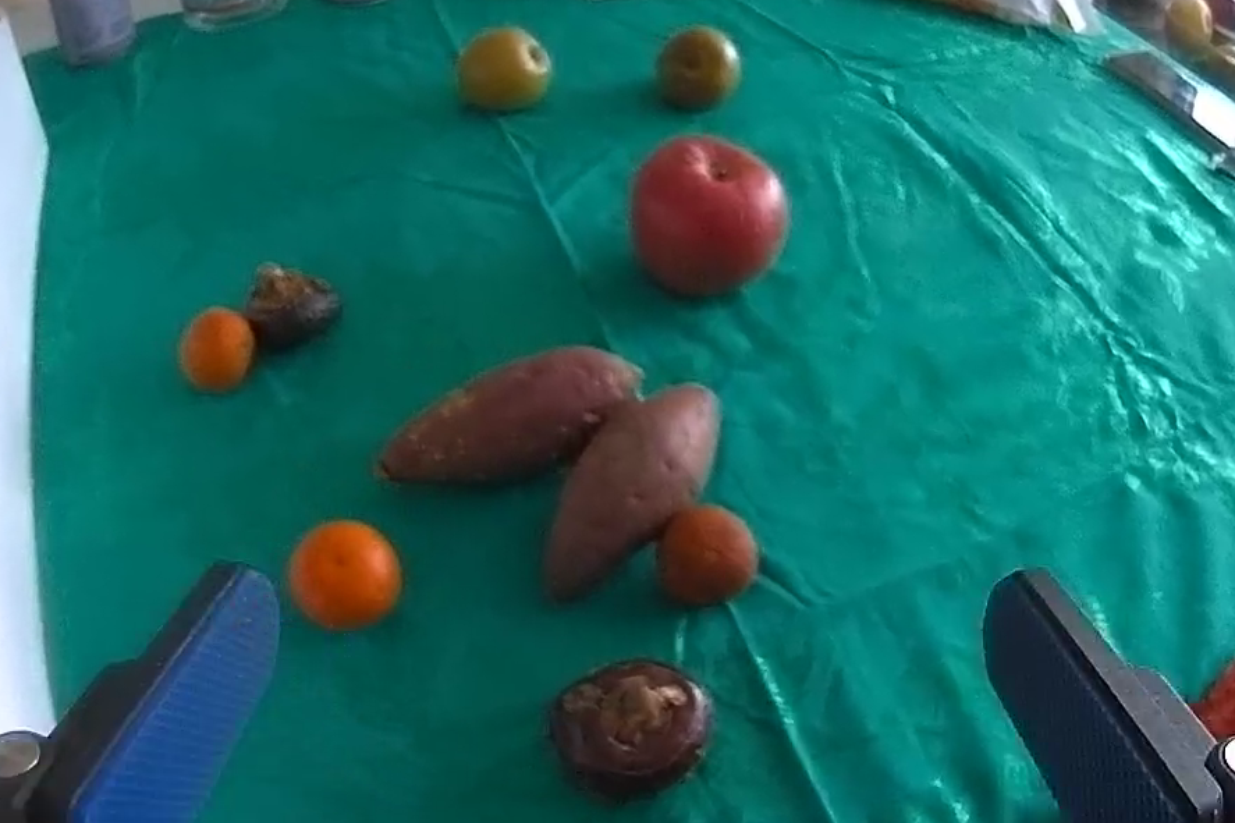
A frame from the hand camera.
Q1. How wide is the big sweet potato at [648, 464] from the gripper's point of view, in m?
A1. 0.035 m.

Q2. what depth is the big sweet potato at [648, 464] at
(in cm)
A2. 26.6 cm.

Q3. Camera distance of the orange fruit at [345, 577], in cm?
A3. 24.2 cm.

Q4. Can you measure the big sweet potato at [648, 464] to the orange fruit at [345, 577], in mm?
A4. 100 mm.

